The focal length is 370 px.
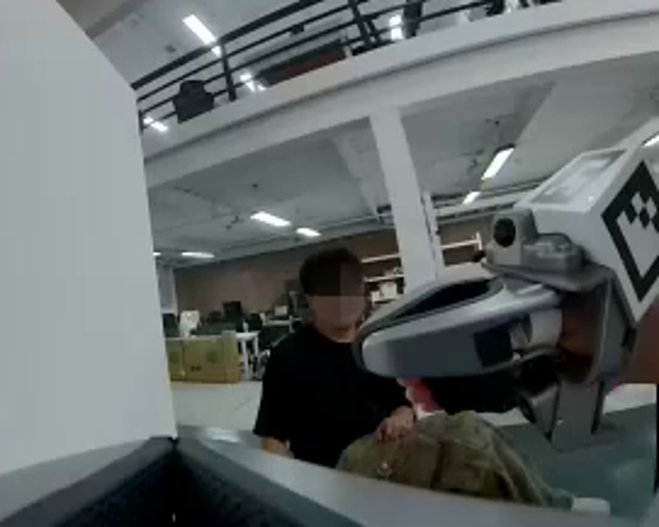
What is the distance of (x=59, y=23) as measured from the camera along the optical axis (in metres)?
0.825

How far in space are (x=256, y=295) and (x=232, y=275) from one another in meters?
0.464

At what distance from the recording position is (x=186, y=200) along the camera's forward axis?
4.151 meters

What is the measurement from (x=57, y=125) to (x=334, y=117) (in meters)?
2.449

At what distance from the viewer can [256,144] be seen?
3138 millimetres

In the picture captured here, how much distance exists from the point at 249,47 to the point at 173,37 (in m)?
0.936

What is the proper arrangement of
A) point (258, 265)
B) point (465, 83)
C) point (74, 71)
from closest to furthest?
point (74, 71) → point (465, 83) → point (258, 265)

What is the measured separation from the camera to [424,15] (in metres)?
3.296

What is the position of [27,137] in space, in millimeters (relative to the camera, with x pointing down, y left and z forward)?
(-337, 715, 673)

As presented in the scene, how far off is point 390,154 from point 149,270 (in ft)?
7.125

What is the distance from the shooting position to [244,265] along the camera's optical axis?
5430mm

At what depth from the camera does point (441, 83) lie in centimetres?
279.7

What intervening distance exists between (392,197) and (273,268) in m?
3.060

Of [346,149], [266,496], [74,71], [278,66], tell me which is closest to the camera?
[266,496]

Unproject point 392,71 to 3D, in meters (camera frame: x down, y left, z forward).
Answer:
(-1.461, -0.564, 2.854)

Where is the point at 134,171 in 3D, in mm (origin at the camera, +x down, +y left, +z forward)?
(-339, 657, 1142)

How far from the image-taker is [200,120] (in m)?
3.187

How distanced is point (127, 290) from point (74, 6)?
389.3 centimetres

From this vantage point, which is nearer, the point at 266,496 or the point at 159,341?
the point at 266,496

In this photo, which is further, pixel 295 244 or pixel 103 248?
pixel 295 244

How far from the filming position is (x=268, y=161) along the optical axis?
12.064 feet

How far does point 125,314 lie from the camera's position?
980 millimetres

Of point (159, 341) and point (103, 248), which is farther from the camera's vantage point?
point (159, 341)
